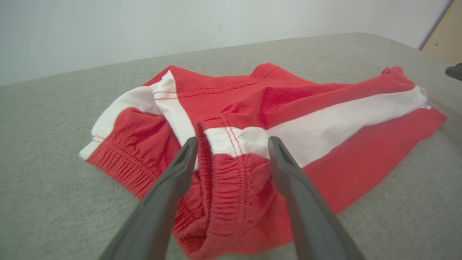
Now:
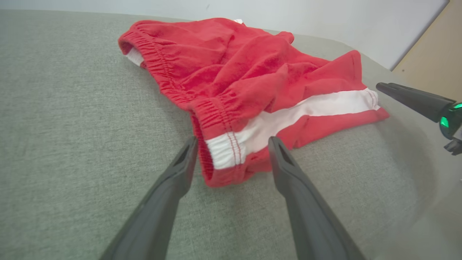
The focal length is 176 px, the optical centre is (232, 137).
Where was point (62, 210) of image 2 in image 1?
out of view
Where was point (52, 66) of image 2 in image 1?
[85, 163]
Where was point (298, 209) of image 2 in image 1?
on the gripper
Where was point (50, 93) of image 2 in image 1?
[90, 206]
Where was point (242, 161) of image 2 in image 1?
moved
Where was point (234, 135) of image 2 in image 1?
moved
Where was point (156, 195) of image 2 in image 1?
on the gripper
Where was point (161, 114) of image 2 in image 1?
hidden
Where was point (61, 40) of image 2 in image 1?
[88, 120]
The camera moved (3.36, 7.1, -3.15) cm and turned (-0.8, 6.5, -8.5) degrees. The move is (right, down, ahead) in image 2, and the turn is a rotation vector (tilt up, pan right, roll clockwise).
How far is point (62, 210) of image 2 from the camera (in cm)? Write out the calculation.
Match in image 1: out of view, so can't triangulate
Estimated depth ≈ 10.2 cm
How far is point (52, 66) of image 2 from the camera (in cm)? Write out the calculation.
Match in image 1: (85, 163)
Lens distortion: too large to triangulate
Estimated depth ≈ 16.4 cm
